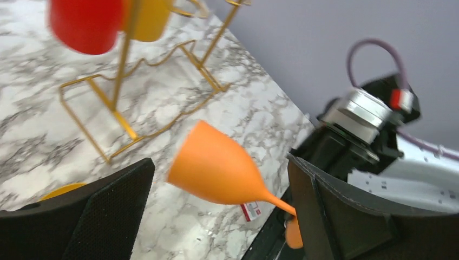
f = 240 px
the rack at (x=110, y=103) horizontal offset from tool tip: left: 8 in
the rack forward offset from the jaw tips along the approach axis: 9 in
